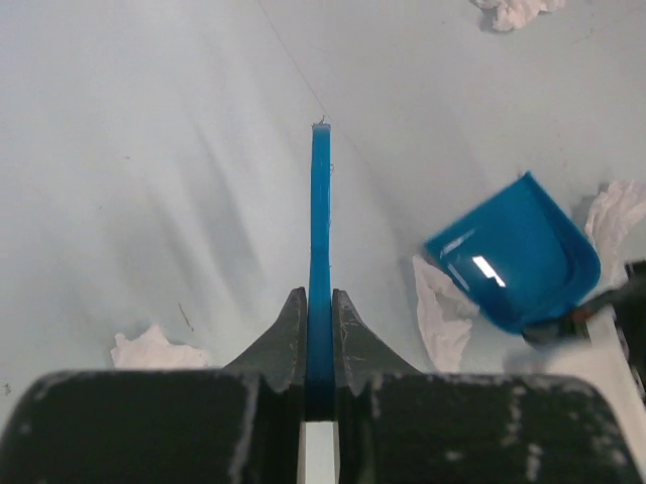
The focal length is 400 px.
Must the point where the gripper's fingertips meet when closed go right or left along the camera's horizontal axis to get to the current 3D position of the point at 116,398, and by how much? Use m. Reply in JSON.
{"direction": "left", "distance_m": 0.016}

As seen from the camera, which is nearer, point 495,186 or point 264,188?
point 264,188

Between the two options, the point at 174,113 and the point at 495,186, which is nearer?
the point at 174,113

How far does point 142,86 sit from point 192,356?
0.237 m

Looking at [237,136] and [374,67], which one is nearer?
[237,136]

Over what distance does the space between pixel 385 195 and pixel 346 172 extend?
40 mm

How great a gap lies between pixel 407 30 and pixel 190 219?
10.86 inches

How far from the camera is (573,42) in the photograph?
405 millimetres

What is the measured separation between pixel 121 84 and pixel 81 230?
5.22 inches

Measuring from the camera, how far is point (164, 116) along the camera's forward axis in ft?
1.122

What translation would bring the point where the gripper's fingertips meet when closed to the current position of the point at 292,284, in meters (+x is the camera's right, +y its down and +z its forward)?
(-0.027, 0.016, 0.182)

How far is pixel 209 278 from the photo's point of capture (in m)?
0.325

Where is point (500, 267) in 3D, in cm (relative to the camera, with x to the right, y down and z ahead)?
(15.7, 2.0, 35.6)

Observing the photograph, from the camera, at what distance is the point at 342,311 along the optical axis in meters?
0.116

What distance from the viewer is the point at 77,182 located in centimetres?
32.5

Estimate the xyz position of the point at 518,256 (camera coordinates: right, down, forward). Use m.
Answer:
(0.176, 0.010, 0.360)

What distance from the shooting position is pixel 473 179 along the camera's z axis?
0.367 m

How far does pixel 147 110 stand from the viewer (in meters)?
0.341

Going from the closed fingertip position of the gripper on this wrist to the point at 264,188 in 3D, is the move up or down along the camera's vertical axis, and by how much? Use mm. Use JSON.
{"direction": "up", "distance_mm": 67}

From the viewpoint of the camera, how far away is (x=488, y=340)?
1.129ft

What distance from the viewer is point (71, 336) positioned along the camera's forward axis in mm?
306

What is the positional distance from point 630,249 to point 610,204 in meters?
0.050

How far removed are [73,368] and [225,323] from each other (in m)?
0.120

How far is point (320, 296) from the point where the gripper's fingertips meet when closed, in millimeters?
32

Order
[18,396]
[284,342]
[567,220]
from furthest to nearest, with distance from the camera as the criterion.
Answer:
[567,220]
[18,396]
[284,342]

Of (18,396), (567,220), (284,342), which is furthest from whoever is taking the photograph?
(567,220)

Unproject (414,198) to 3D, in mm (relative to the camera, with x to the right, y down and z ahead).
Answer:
(80, -43, 357)
